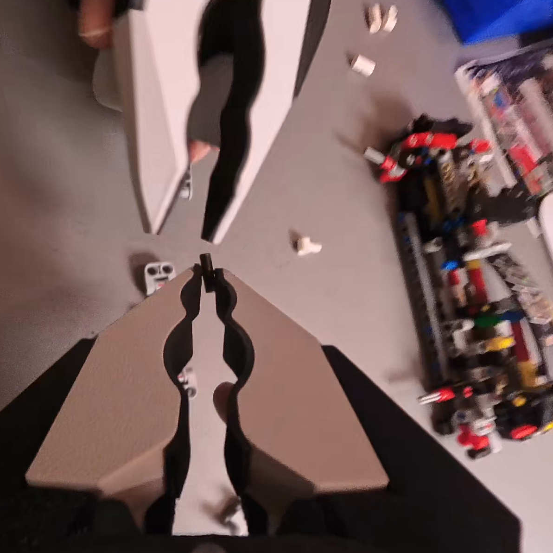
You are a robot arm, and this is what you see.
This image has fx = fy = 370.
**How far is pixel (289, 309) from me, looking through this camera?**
23.1 centimeters

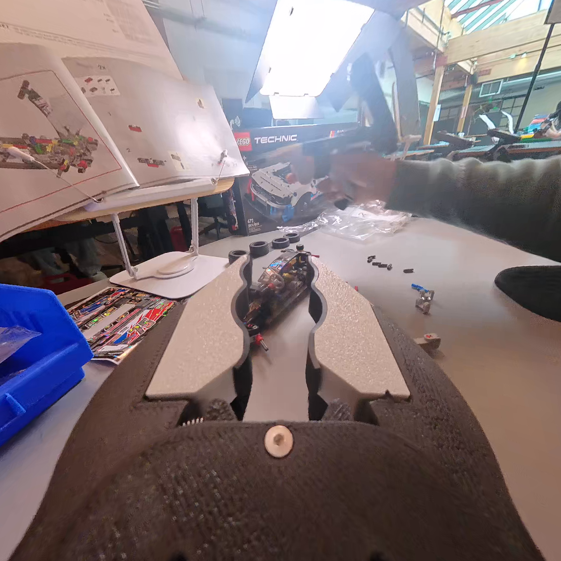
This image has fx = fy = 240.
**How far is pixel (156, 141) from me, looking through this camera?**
37.9 centimeters

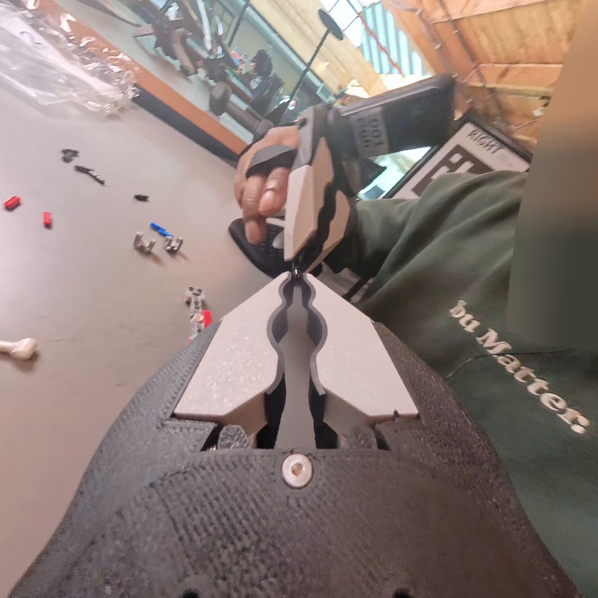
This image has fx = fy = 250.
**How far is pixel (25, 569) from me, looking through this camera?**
9.4 centimeters

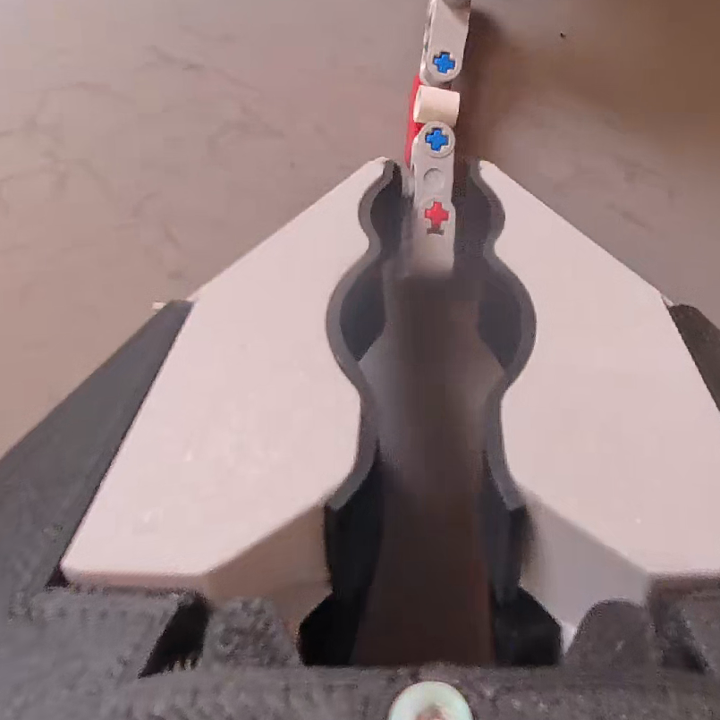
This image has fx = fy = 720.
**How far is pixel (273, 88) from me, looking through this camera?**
15.0 centimeters

